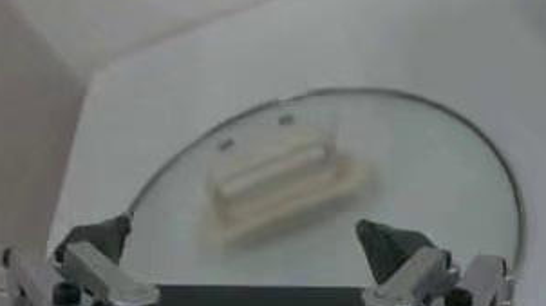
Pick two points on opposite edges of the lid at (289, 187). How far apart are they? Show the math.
True size ≈ 27.2 cm
Opposite edges: (145, 187), (516, 187)
Size in pixels = 516 - 145 = 371 px
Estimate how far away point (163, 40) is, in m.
0.717
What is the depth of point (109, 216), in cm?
48.8
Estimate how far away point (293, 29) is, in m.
0.619
